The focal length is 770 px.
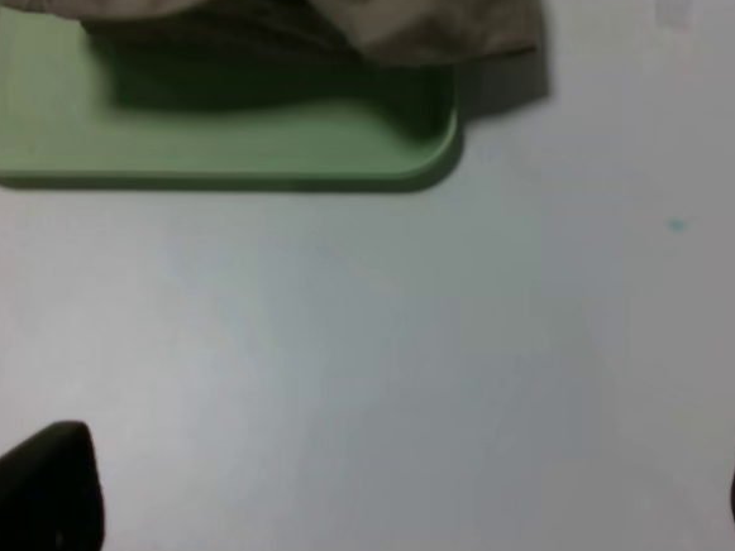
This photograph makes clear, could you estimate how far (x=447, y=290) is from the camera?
370 millimetres

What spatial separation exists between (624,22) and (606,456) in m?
0.236

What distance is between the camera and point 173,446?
1.140 feet

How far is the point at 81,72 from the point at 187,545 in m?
0.251

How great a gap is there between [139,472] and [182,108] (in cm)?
18.6

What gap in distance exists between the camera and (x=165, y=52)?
0.420 m

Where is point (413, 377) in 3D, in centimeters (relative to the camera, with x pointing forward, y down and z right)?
(35.6, 4.7, 2.1)

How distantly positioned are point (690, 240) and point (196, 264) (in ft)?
0.792

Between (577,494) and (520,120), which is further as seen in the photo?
(520,120)

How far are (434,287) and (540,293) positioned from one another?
0.051 metres

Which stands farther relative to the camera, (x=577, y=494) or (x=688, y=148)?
(x=688, y=148)

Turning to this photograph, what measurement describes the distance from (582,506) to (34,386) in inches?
9.91

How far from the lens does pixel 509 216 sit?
0.383m

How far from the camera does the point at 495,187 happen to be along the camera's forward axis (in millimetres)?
389

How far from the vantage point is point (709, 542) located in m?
0.328

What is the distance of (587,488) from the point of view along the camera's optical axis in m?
0.337

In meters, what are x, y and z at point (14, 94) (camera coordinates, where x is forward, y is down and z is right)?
(0.413, -0.096, -0.187)

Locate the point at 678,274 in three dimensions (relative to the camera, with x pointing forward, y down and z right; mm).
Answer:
(370, 0, 150)

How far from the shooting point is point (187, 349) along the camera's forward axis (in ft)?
1.192

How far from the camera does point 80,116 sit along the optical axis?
16.04 inches
